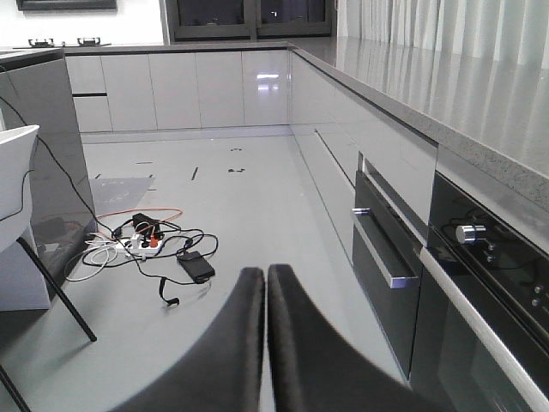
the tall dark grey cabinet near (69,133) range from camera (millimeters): 1905
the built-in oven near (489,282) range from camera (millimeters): 671
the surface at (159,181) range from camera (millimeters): 2908
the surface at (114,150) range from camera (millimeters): 3625
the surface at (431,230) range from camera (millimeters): 869
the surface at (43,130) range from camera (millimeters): 1688
